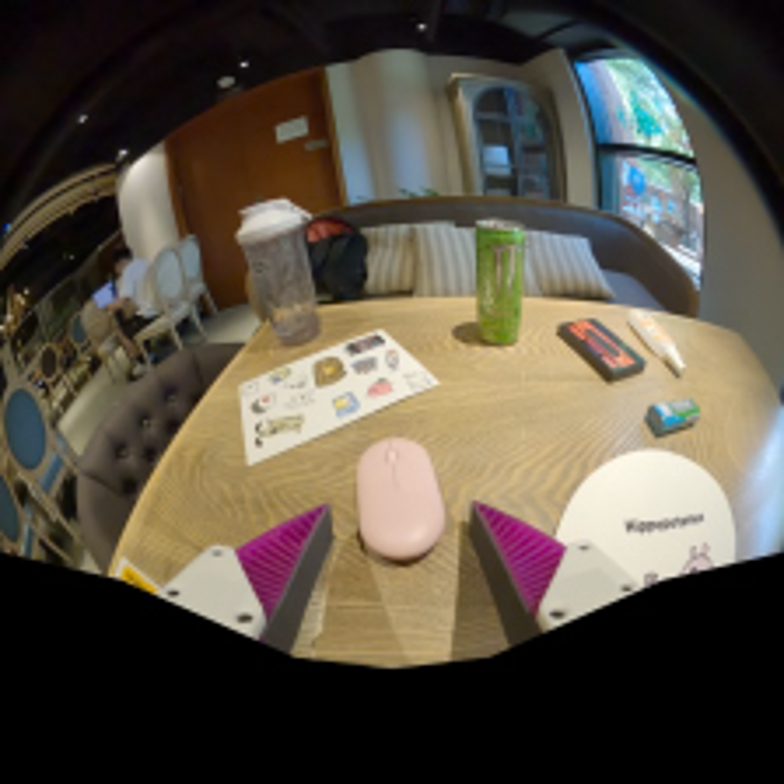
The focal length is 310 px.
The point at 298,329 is 0.028m above the table.
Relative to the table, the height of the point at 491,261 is 0.109m.
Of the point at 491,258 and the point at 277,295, the point at 277,295 is lower.
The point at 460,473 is 0.000m above the table.
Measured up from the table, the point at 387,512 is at 0.022m.
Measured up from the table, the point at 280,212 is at 0.197m.
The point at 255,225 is 0.191m above the table.
